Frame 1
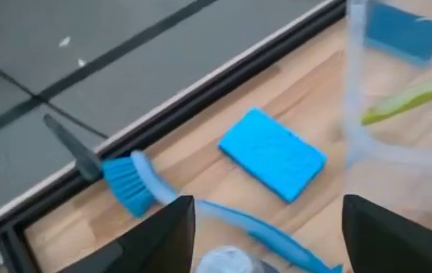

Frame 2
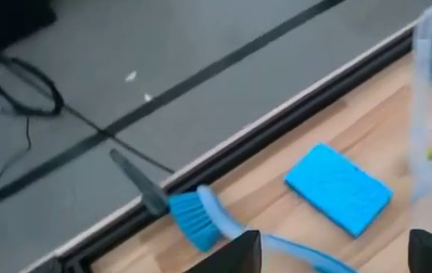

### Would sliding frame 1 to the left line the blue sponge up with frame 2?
No

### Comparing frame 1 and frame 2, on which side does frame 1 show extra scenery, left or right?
Right

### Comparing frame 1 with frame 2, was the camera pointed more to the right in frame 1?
Yes

